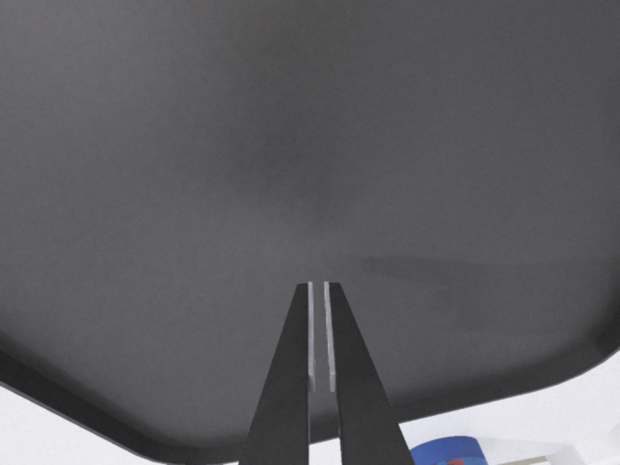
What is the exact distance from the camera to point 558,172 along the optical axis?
0.351ft

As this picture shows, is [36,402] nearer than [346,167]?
No

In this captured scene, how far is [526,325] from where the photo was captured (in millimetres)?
163

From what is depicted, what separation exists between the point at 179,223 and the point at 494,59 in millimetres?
101

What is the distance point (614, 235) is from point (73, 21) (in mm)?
188

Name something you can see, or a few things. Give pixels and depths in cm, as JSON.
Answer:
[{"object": "tray", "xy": [290, 182], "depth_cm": 9.9}]

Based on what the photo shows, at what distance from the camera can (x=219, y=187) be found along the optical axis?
97 millimetres

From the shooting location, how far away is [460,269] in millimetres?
131

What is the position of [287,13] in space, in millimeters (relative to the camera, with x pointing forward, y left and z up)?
(72, 5, 49)

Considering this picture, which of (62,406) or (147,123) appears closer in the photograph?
(147,123)

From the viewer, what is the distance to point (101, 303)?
12.1cm

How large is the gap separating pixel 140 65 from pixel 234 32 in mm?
24

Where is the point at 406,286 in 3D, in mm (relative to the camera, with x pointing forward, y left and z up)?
(134, -40, -22)

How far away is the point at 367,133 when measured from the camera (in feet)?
0.301

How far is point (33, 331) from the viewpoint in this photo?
0.415 feet

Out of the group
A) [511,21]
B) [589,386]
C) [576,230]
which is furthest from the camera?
[589,386]

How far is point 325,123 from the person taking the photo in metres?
0.089

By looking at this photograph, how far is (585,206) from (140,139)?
0.492ft
